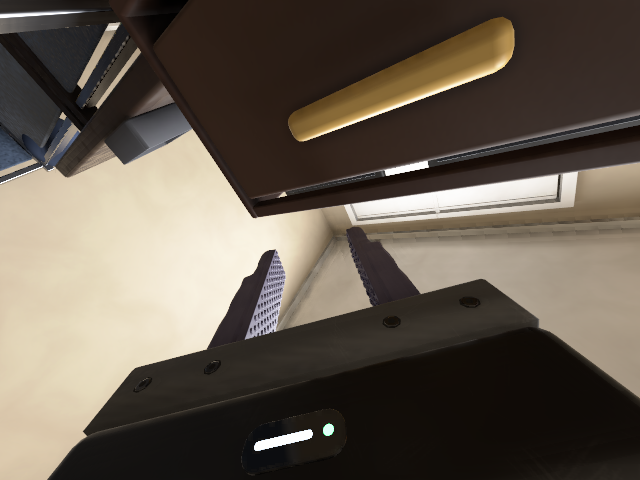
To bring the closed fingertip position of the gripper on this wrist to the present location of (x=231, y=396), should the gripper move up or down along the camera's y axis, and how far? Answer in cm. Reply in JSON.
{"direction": "down", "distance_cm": 2.7}

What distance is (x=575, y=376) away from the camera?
4.1 centimetres

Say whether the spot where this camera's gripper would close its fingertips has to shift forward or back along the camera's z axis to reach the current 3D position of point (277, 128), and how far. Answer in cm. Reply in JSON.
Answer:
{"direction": "back", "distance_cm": 2.3}

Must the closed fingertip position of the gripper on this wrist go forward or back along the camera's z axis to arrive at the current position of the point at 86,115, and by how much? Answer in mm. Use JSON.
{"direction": "forward", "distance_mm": 559}

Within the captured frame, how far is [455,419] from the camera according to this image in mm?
40

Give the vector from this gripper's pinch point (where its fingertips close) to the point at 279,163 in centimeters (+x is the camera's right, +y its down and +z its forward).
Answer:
(-2.6, -6.6, -0.4)

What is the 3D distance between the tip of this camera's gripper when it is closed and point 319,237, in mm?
3068

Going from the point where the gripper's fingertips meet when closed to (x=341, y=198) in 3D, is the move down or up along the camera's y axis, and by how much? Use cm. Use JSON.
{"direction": "up", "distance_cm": 4.0}

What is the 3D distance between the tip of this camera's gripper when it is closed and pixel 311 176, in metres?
0.056

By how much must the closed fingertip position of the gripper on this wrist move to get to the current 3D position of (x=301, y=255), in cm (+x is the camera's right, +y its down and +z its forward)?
(-21.6, 17.4, 276.7)

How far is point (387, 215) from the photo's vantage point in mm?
2868

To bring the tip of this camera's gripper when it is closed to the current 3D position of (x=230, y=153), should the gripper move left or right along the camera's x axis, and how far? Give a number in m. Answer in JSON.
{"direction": "left", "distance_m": 0.067}

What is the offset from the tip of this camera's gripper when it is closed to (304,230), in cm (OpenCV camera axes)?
(-18.4, -12.5, 282.9)

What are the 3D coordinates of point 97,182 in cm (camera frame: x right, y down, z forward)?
(-133.4, -34.5, 149.0)

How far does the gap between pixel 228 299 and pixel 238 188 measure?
7.032 feet

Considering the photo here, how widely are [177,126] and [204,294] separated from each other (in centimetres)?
170.8

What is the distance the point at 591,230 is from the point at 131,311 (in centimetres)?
350.4

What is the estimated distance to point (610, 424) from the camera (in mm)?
35

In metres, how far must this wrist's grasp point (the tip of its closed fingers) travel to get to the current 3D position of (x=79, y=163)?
0.924

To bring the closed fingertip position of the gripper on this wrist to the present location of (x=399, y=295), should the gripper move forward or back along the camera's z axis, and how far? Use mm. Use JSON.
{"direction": "back", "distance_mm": 94}
